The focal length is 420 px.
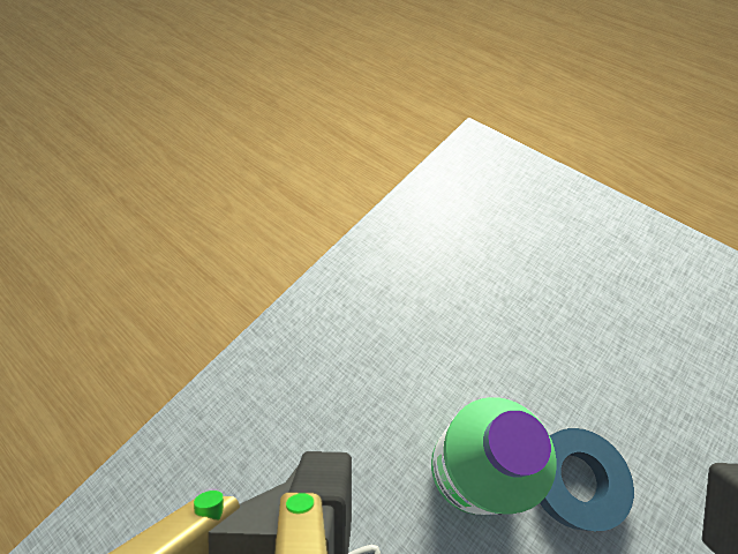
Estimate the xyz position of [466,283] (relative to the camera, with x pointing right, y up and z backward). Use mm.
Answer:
(91, -6, -390)

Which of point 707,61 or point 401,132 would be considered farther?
point 707,61

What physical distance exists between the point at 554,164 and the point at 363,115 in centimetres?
122.4

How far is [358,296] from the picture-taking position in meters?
0.387

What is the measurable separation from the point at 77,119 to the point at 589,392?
1948mm

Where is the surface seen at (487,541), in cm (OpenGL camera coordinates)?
(8.2, -18.4, -28.8)

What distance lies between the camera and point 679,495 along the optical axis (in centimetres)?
29.9

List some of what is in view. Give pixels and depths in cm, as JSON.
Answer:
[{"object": "bottle", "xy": [494, 458], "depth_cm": 20.2}]

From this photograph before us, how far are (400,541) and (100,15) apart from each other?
255.6cm

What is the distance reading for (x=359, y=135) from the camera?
1.512m

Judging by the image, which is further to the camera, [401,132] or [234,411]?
[401,132]

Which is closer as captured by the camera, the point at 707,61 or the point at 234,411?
the point at 234,411

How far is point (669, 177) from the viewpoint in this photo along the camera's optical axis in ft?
4.497

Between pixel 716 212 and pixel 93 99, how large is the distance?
7.442 feet

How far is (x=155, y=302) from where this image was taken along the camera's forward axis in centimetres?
119.4

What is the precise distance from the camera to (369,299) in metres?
0.385

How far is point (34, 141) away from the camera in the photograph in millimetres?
1549

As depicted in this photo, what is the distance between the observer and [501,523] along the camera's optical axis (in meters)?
0.293
